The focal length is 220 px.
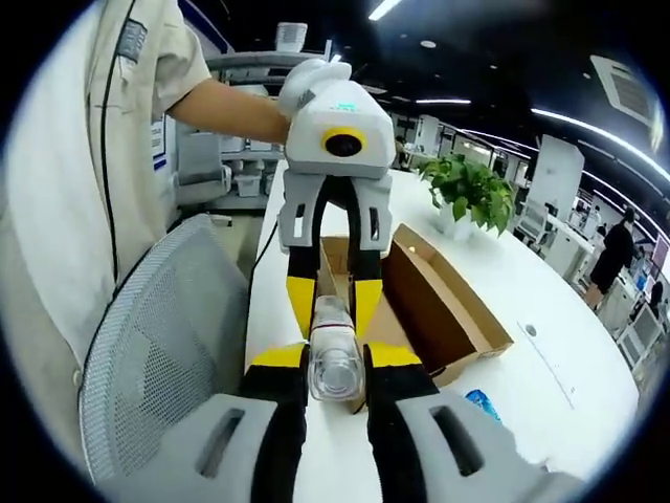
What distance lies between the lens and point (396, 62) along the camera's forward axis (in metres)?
3.079

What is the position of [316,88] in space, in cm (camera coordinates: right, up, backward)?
(-1.3, 10.5, -11.8)

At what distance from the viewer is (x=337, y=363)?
0.096 meters

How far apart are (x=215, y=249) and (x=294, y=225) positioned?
0.766ft

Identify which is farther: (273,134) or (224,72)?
(224,72)

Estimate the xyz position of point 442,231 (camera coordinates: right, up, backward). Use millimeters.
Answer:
(391, 60, -744)

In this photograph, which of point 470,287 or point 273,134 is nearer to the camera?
point 273,134

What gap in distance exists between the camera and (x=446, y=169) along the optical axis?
0.631 meters

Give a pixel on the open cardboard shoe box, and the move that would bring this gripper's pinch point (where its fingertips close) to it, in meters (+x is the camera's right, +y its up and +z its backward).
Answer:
(429, 304), offset (0.136, -0.034, -0.189)

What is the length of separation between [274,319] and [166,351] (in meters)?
0.188

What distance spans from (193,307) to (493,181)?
2.693 feet

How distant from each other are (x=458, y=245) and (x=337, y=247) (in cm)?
47.9

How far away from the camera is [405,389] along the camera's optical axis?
6.3cm

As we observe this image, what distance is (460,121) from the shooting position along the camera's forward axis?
4.772 m

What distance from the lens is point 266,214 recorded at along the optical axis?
67.4 cm

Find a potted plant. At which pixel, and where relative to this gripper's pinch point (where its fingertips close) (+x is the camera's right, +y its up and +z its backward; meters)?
(466, 189), offset (0.396, 0.237, -0.458)

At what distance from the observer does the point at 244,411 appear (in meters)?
0.048

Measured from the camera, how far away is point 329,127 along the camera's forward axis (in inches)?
4.53

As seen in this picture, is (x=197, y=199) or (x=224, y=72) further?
(x=224, y=72)

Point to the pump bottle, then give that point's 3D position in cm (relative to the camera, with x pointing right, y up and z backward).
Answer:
[334,356], at (-0.1, -5.4, -10.0)
